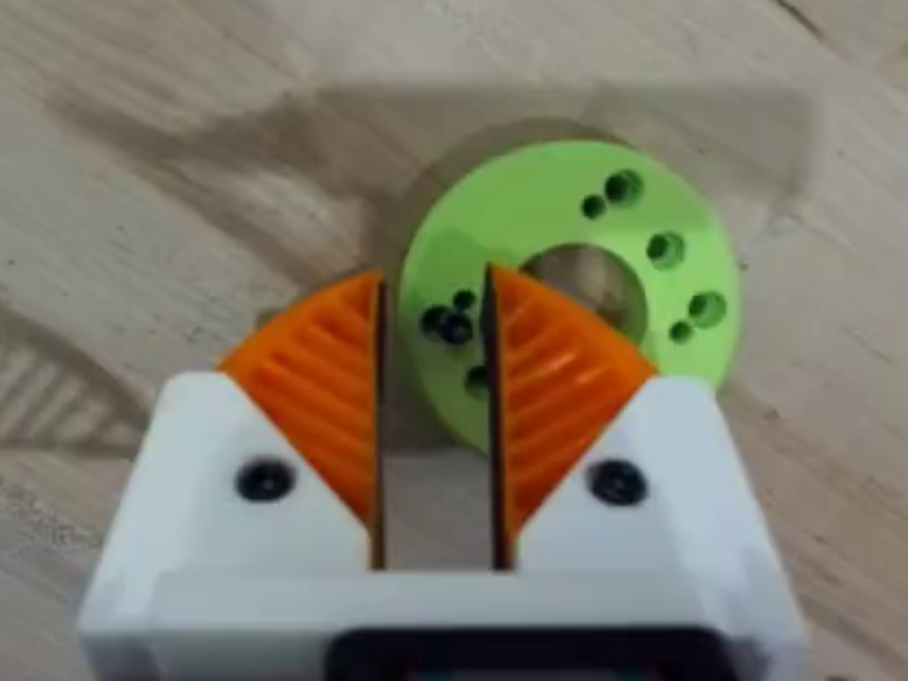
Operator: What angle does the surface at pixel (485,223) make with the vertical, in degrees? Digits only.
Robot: 86
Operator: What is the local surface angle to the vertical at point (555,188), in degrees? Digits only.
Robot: 58
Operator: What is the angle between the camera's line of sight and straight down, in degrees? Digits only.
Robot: 13
